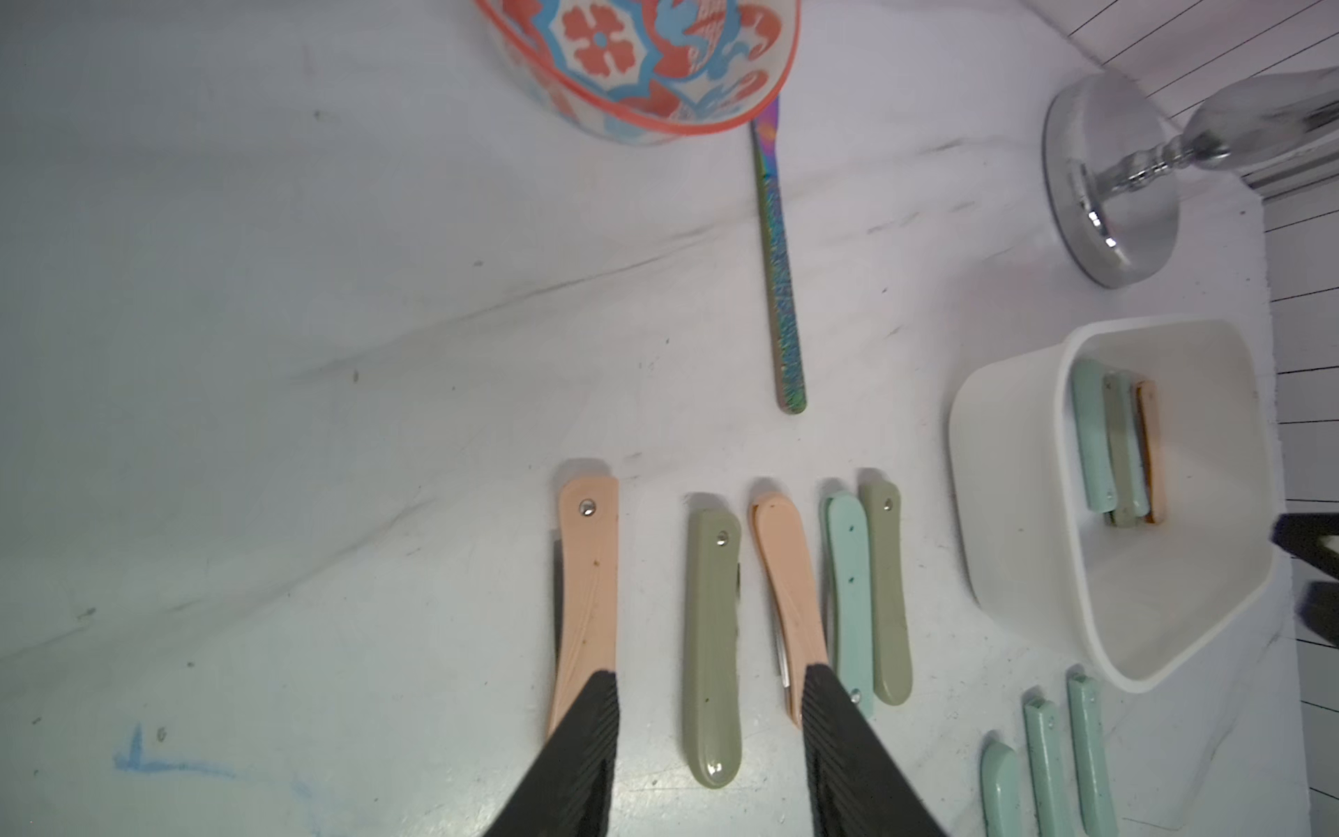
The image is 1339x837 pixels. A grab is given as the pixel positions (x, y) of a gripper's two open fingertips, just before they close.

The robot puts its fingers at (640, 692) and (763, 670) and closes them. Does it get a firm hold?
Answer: Yes

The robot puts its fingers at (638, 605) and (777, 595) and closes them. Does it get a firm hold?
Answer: No

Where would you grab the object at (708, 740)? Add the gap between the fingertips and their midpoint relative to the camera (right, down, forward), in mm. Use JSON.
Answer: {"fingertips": [[646, 668], [757, 659]], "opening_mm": 50, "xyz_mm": [5, 91, 188]}

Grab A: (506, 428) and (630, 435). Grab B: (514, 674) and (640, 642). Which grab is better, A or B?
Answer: B

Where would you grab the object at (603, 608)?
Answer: [[527, 598], [640, 589]]

